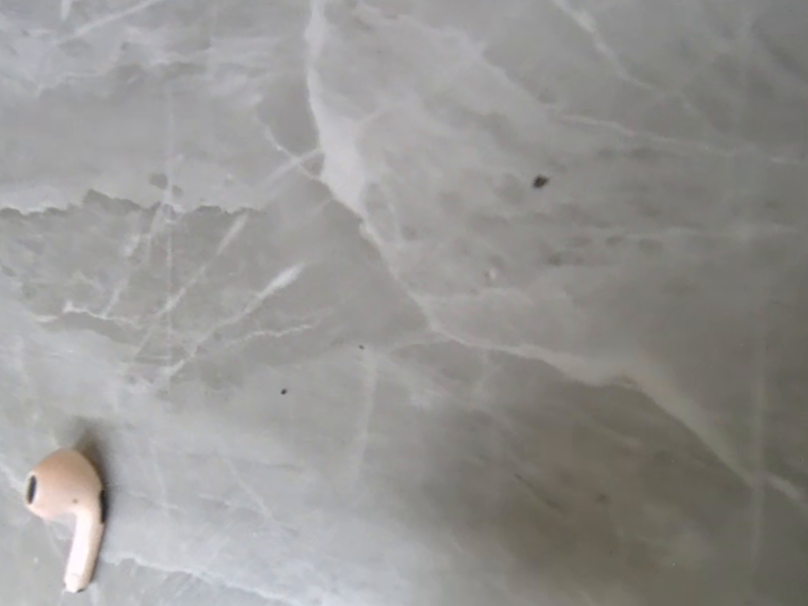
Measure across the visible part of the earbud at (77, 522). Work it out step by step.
True size ≈ 2.7 cm
Opposite edges: (48, 456), (95, 561)
Size in pixels = √((95 − 48)² + (561 − 456)²) = 115 px
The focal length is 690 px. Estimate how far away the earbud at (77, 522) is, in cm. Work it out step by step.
Depth = focal length × true size / size in pixels = 690 × 2.7 / 115 = 16.2 cm
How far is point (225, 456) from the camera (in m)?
0.152
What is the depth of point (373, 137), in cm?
13.5
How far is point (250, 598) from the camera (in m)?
0.152
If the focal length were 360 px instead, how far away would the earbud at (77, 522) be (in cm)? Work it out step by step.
Depth = focal length × true size / size in pixels = 360 × 2.7 / 115 = 8.5 cm
